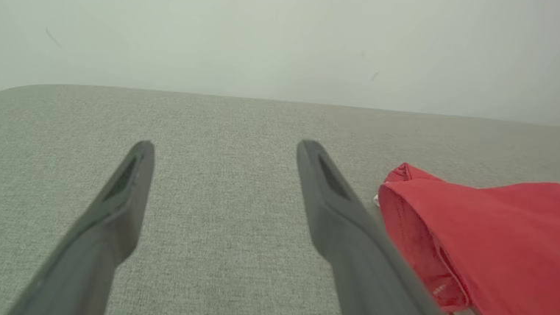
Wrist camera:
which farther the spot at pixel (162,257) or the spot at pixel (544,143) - The spot at pixel (544,143)
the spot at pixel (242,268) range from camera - 246 mm
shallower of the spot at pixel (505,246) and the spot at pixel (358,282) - The spot at pixel (358,282)
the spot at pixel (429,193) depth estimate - 287 mm
